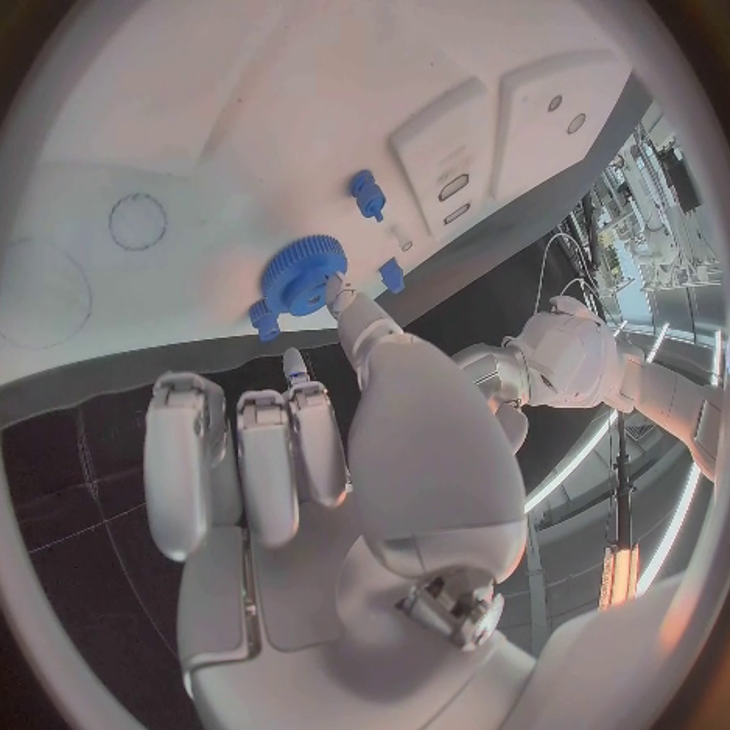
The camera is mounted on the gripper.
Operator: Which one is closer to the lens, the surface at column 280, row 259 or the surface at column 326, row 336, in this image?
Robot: surface at column 280, row 259
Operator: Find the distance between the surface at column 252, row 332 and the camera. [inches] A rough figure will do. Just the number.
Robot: 7
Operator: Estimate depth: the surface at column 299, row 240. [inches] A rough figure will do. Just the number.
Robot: 4
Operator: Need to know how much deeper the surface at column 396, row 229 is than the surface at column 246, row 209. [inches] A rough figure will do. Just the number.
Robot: 3
